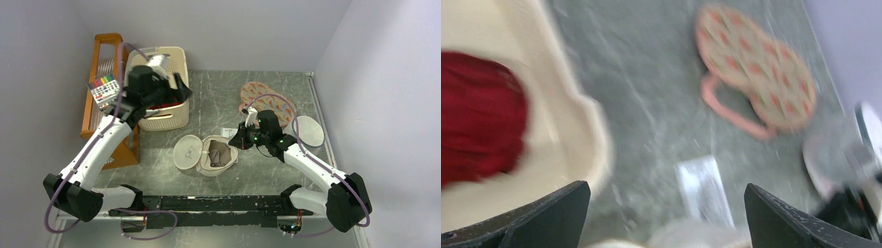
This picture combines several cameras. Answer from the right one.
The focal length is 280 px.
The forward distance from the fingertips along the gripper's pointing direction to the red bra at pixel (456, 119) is 15.4 centimeters.
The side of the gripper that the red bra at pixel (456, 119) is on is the left.
